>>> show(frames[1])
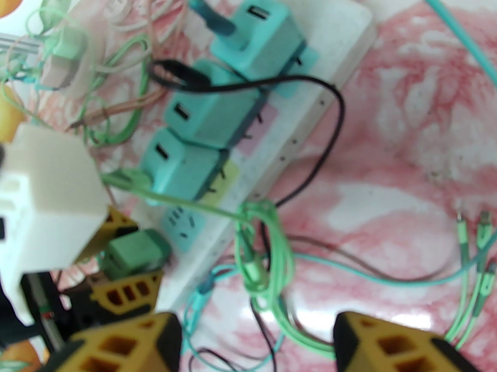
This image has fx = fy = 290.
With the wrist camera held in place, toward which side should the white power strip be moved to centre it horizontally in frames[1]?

left

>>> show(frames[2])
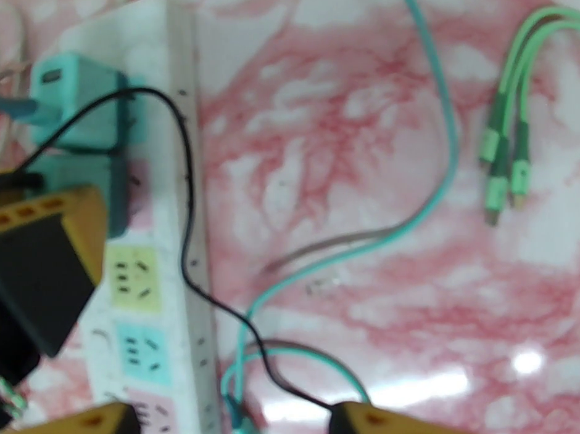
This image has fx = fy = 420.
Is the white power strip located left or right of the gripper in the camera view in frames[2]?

left

